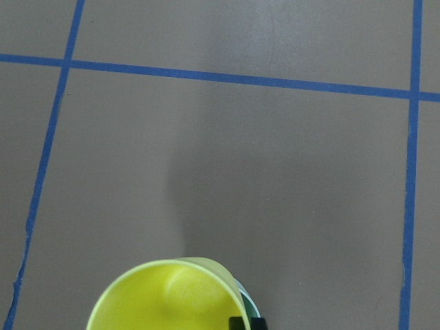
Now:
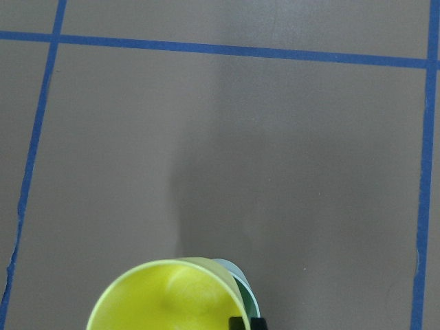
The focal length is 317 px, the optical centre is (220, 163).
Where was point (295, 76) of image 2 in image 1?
[291, 103]
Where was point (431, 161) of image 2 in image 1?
[414, 183]
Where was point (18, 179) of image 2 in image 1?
[28, 197]
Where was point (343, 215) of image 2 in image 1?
[336, 232]
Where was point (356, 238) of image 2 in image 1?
[348, 253]
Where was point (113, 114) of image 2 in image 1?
[121, 136]
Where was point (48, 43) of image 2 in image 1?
[60, 68]
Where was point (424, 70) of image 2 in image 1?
[407, 100]
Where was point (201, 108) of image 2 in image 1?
[205, 132]
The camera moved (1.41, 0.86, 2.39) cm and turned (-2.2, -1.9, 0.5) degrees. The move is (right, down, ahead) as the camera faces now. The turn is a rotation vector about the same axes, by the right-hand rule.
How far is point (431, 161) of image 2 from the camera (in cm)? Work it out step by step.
Match in image 1: (414, 183)
Lens distortion: small
Without the rotation = (414, 183) rotated by (2.2, 1.9, -0.5) degrees = (429, 169)
Shift in y = 169 - 161 = 8 px, too small to triangulate
Depth by eye ≈ 30.6 cm
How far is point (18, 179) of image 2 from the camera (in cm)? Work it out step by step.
Match in image 1: (28, 197)
Lens distortion: small
Without the rotation = (28, 197) rotated by (2.2, 1.9, -0.5) degrees = (43, 186)
Shift in x = 43 - 18 = 25 px
Pixels from centre = 43 - 220 = -177 px
Depth = (focal length × move right - pixels from centre × move ahead) / shift = (317 × 1.41 - (-177) × 2.39) / 25 = (446.97 - (-423.03)) / 25 = 870 / 25 = 34.8 cm
